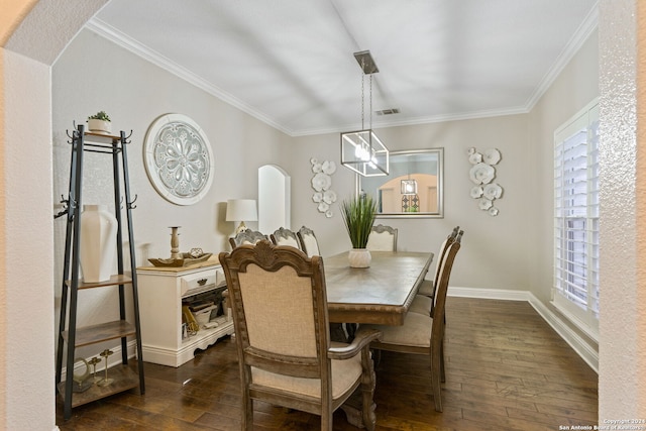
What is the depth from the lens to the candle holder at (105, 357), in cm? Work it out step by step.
Edges: (107, 349), (105, 386)
Physical size parallel to the image plane ≈ 25.0 cm
Size in the image = √((107 - 105)² + (386 - 349)²) = 37 px
Focal length ≈ 340 px
Depth = focal length × physical size / size in the image = 340 × 25.0 / 37 = 229.7 cm
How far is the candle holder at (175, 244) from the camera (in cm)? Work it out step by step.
Edges: (176, 226), (176, 259)
Physical size parallel to the image plane ≈ 29.4 cm
Size in the image = 259 - 226 = 33 px
Depth = focal length × physical size / size in the image = 340 × 29.4 / 33 = 302.9 cm
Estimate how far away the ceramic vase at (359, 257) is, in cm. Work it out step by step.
Edges: (348, 258), (371, 258)
Physical size parallel to the image plane ≈ 19.3 cm
Size in the image = 371 - 348 = 23 px
Depth = focal length × physical size / size in the image = 340 × 19.3 / 23 = 285.3 cm
